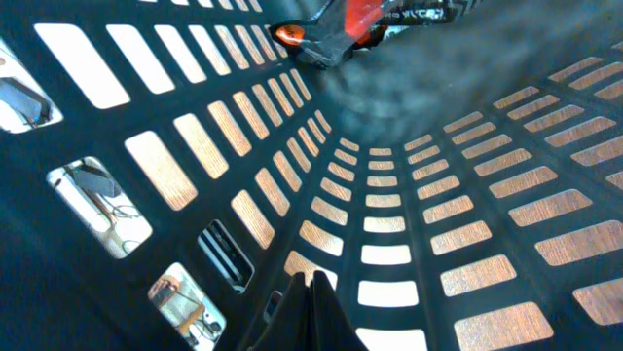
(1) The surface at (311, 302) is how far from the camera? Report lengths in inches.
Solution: 2.9 inches
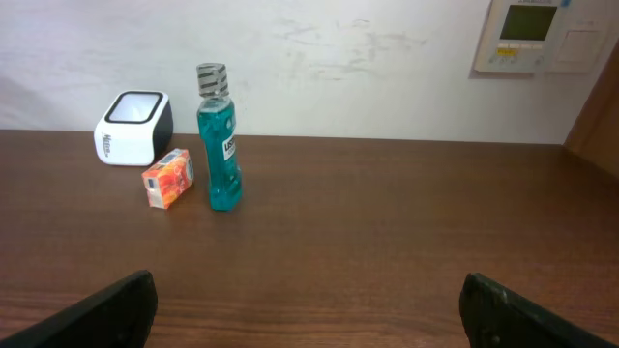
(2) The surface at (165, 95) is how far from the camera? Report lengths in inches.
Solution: 21.3 inches
